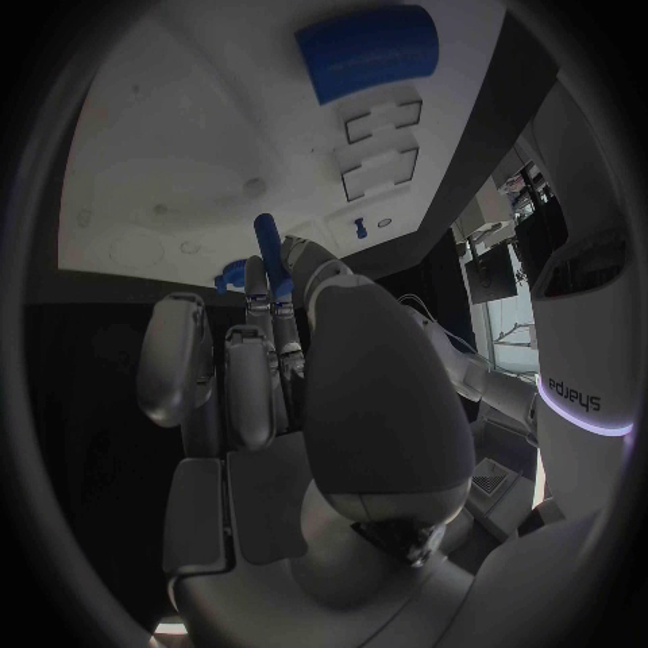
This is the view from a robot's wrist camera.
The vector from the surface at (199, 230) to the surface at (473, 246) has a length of 73.1 inches.
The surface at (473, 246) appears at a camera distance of 47.0 inches.
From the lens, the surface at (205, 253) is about 7.4 inches away.
